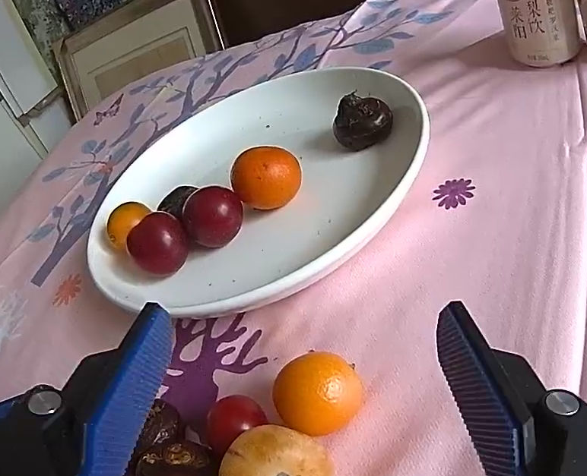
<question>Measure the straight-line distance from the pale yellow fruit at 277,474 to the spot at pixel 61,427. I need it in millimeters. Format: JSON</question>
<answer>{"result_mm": 109}</answer>
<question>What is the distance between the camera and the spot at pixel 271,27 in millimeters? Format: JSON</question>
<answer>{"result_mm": 1165}</answer>
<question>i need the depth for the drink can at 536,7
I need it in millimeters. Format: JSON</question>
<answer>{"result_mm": 283}</answer>
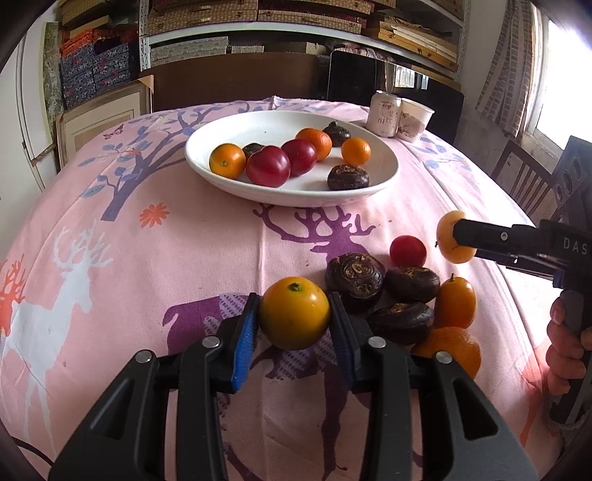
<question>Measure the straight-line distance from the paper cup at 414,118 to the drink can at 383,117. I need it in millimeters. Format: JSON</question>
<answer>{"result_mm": 68}</answer>
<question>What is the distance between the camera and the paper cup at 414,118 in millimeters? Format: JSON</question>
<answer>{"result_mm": 357}</answer>
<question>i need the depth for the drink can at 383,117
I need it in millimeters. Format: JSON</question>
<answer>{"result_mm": 370}</answer>
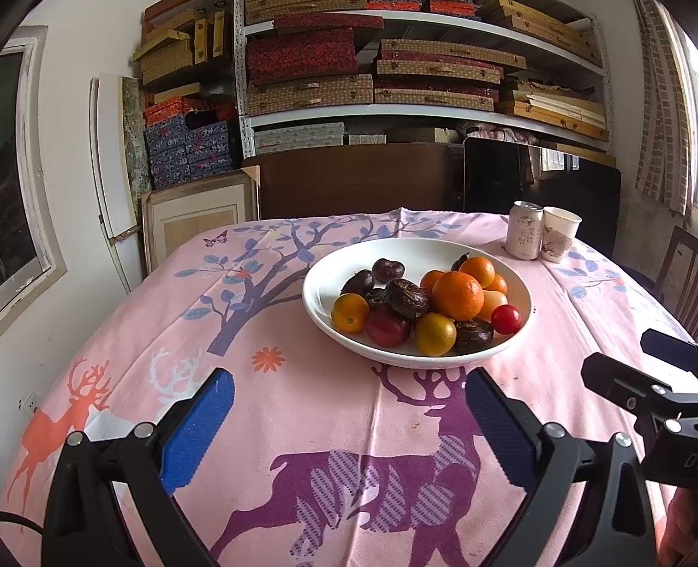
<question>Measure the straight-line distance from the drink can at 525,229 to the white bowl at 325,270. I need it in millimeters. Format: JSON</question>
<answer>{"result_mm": 327}</answer>
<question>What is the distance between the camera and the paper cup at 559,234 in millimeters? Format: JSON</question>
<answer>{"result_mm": 372}</answer>
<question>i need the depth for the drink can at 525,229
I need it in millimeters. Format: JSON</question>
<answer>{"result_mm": 395}</answer>
